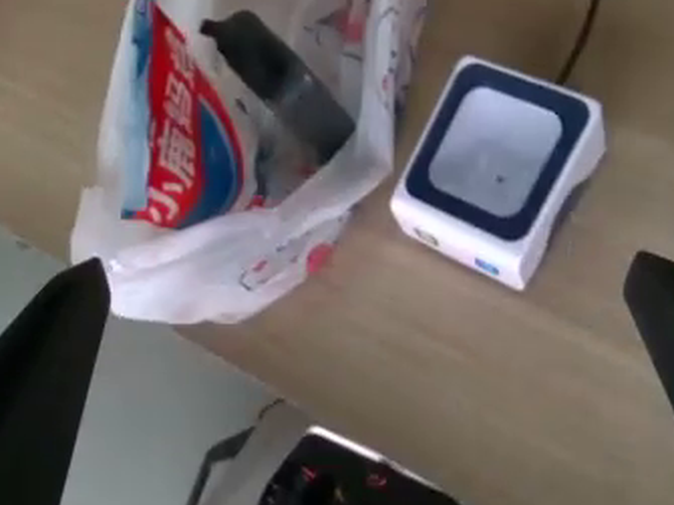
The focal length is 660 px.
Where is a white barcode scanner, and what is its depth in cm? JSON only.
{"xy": [508, 153], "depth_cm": 38.8}
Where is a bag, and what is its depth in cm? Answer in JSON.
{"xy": [200, 264], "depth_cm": 44.0}
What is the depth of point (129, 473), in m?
1.40
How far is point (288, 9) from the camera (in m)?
0.54
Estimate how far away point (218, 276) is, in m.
0.45
